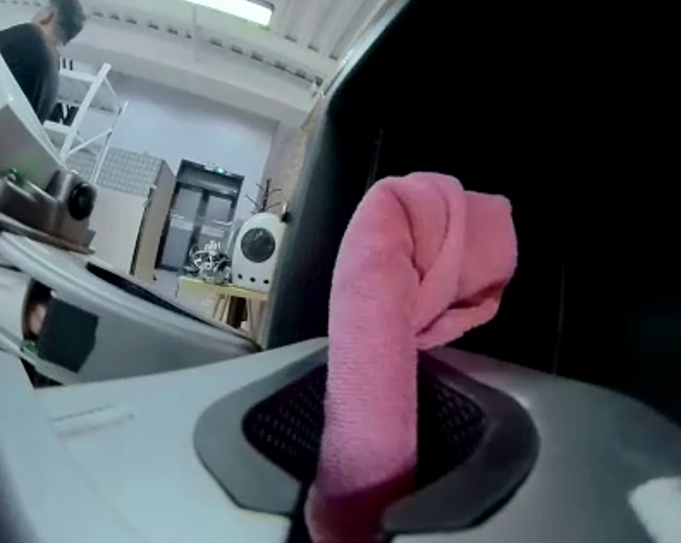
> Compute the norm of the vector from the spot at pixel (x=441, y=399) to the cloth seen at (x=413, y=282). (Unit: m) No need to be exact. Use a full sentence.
The distance of the spot at pixel (x=441, y=399) from the cloth seen at (x=413, y=282) is about 0.04 metres.
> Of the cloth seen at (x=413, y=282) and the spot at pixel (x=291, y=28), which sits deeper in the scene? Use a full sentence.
Between the cloth seen at (x=413, y=282) and the spot at pixel (x=291, y=28), the object deeper in the scene is the spot at pixel (x=291, y=28).
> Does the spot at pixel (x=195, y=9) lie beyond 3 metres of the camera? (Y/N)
N.
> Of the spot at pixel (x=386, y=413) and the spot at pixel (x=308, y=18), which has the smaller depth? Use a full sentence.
Comparing how far the spot at pixel (x=386, y=413) and the spot at pixel (x=308, y=18) are from the camera, the nearer is the spot at pixel (x=386, y=413).
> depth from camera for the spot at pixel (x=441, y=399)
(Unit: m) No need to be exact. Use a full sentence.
The depth at the spot at pixel (x=441, y=399) is 0.08 metres.
